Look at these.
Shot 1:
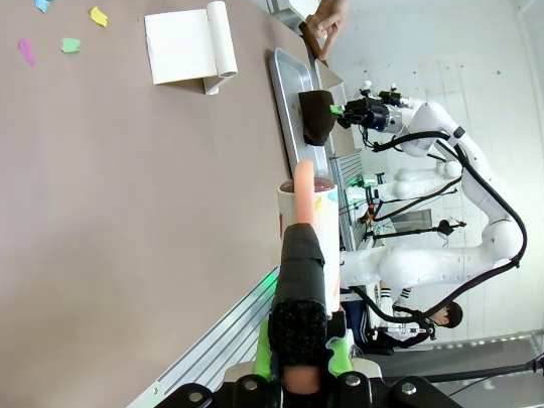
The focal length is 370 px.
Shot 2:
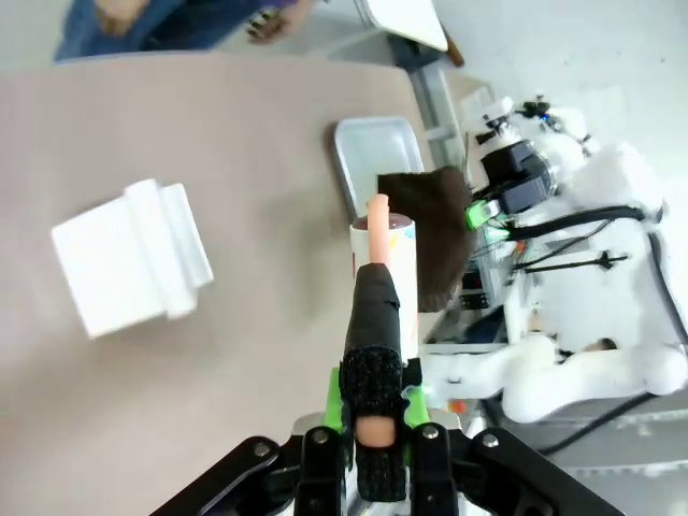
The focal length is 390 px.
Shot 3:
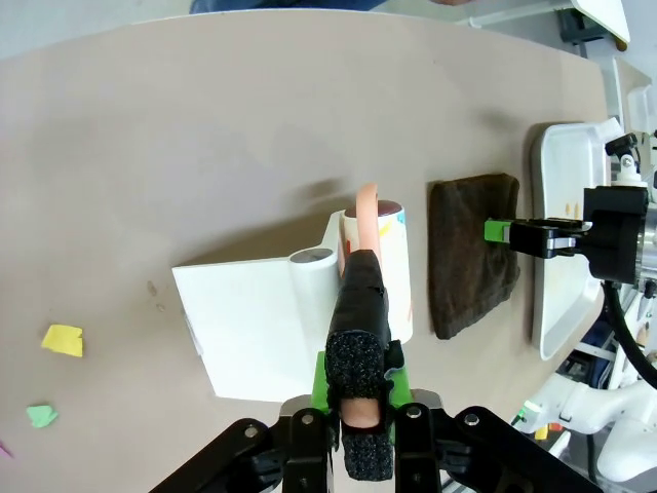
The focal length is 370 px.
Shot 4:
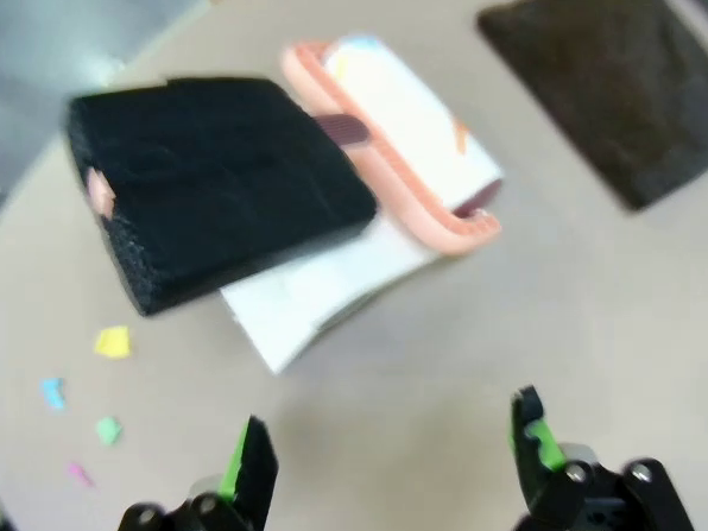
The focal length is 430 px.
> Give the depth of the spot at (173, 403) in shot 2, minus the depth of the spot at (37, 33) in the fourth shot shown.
-20.7 inches
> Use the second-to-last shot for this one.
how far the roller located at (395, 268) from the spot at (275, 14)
8.0 inches
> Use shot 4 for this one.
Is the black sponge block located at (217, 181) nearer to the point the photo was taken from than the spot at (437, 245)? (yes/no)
yes
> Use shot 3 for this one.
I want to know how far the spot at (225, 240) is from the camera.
9.6 inches
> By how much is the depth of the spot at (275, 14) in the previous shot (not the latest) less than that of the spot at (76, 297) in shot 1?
2.5 inches
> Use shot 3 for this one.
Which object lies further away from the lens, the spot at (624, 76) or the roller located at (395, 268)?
the spot at (624, 76)
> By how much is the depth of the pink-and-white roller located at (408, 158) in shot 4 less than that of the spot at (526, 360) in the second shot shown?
25.2 inches
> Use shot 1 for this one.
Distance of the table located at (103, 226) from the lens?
13.4 inches
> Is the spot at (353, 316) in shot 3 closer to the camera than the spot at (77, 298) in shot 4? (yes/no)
yes
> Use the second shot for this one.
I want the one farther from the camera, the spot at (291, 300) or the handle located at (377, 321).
the spot at (291, 300)
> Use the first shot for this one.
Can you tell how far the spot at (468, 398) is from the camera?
113.7 inches
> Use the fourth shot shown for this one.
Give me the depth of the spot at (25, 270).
11.0 inches
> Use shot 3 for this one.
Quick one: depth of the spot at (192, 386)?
9.7 inches
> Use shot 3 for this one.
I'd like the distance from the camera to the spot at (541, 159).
16.3 inches
